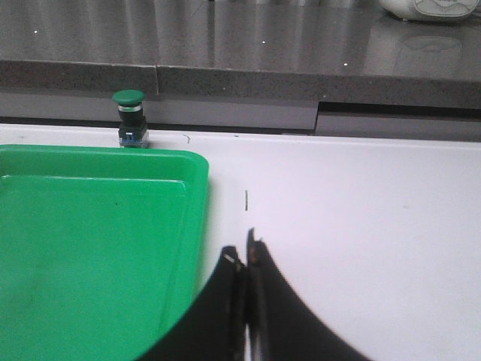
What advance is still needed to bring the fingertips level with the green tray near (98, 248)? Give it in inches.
7 inches
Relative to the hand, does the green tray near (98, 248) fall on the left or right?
left
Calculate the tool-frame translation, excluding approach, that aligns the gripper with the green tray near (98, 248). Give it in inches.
left: 5 inches; down: 4 inches
